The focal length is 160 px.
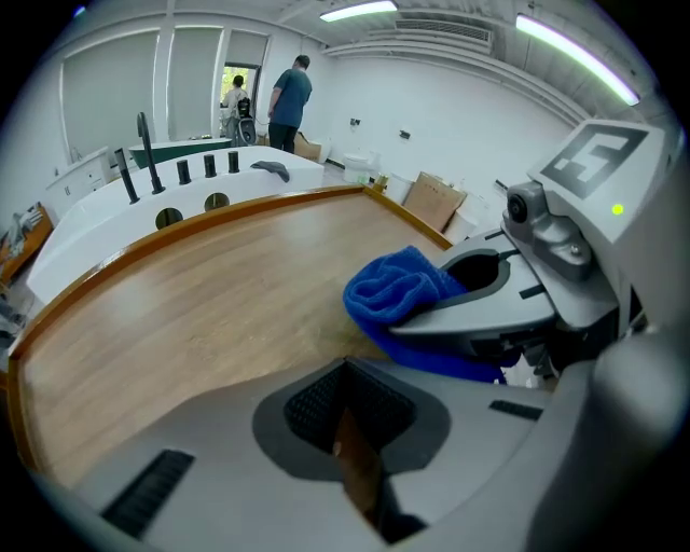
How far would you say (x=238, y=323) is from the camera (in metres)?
0.105

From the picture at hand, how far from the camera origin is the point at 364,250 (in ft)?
0.641

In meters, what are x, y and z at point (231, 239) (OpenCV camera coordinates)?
(-0.117, -0.039, 0.147)

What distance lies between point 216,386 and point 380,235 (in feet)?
0.782

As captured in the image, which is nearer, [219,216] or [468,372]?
[468,372]

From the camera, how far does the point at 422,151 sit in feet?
7.328

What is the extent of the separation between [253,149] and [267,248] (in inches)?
48.22

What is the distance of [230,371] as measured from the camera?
0.085 metres

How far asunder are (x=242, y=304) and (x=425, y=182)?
2.364 metres

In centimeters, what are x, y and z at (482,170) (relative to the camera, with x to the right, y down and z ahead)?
(214.1, -165.7, 180.3)

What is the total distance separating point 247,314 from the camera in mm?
112

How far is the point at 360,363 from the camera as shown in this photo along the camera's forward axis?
94 millimetres

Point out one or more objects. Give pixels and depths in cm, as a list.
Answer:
- cloth [399,288]: 10.4 cm

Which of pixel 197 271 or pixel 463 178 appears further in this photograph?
pixel 463 178

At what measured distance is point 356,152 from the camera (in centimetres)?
285.4

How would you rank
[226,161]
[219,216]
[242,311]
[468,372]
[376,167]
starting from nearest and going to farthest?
[468,372], [242,311], [219,216], [226,161], [376,167]

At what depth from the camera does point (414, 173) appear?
248.6 centimetres

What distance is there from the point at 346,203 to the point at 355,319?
0.705 feet
